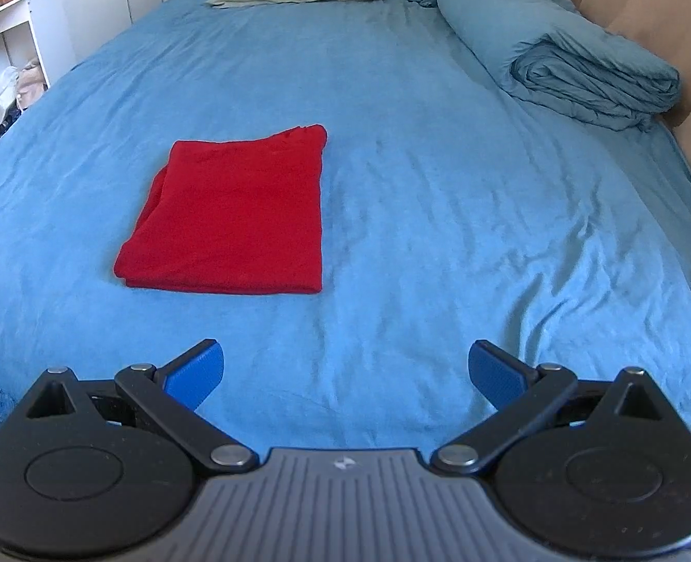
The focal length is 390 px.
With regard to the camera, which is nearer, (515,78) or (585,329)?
(585,329)

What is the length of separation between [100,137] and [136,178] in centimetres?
20.2

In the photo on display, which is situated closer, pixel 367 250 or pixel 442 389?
pixel 442 389

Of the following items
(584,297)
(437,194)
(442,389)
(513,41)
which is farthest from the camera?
(513,41)

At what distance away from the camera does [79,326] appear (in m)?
0.38

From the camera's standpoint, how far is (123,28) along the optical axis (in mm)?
1270

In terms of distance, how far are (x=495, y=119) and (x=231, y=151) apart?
1.629 ft

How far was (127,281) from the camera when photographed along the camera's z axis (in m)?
0.41

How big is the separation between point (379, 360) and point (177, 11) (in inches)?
60.20

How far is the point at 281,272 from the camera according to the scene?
43.5 centimetres

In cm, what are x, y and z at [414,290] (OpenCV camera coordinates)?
(7.8, 1.1, 43.3)

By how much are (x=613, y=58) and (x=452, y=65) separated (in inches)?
16.00

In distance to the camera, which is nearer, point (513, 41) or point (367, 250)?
point (367, 250)

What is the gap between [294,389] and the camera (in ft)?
1.17

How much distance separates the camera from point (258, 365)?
36.9 centimetres

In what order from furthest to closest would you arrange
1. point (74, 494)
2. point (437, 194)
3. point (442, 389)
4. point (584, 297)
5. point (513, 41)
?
point (513, 41), point (437, 194), point (584, 297), point (442, 389), point (74, 494)

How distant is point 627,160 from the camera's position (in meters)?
0.63

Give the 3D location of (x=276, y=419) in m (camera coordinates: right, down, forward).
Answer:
(-0.063, 0.128, 0.338)

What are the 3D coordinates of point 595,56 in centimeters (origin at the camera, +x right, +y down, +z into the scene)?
(55.0, -48.3, 60.5)

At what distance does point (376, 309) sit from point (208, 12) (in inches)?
53.80

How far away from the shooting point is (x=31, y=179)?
53.2 centimetres

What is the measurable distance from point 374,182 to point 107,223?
0.40 meters

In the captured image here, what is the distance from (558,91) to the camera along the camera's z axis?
2.266ft
